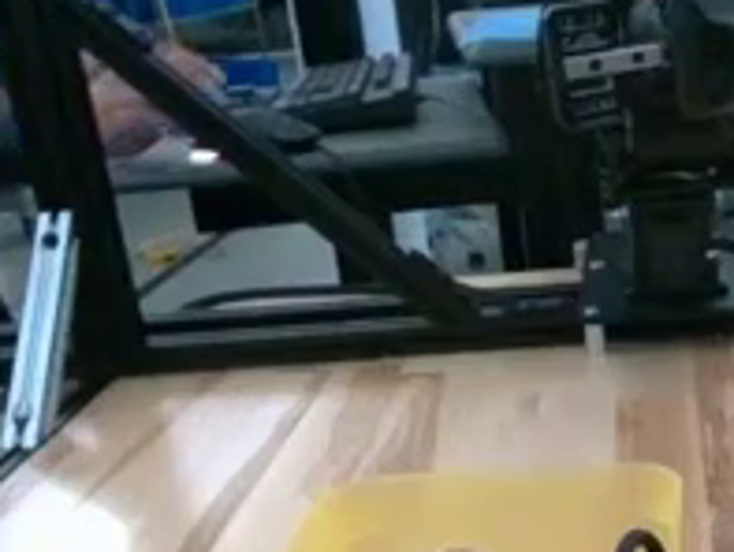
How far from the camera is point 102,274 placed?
862mm

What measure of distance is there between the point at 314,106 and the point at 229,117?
68.1 cm

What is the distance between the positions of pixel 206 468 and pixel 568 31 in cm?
30.3

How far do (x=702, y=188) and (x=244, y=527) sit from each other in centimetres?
33.7

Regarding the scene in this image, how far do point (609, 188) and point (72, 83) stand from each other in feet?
1.100

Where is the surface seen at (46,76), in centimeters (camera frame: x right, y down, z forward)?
(-18.6, -11.8, 82.0)

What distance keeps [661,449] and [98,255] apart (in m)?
0.419

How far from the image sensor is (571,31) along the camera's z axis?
23.03 inches

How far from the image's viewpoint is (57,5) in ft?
2.662

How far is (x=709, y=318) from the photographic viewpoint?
2.451 feet

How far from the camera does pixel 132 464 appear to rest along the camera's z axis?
28.02 inches

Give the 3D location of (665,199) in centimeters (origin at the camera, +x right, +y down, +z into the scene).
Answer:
(18.1, -4.7, 73.7)

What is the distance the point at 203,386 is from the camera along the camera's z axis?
2.712ft

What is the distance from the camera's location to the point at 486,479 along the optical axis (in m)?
0.431

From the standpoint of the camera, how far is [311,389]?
2.565 feet

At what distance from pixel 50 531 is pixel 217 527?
0.090m

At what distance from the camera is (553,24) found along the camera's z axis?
578mm

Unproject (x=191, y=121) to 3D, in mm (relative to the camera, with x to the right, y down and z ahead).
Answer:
(-97, -89, 775)
